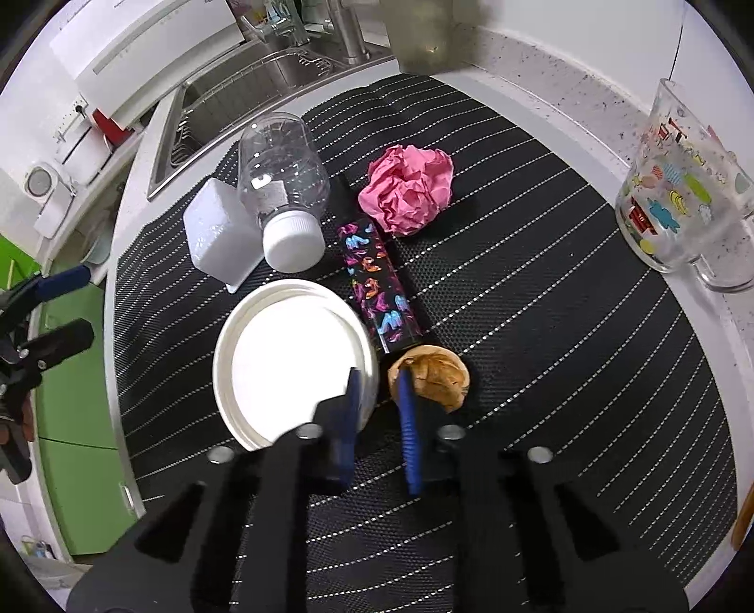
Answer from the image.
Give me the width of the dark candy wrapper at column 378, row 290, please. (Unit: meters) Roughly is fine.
Probably around 0.02 m.
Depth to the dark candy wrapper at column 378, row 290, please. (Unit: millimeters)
Maybe 140 mm.
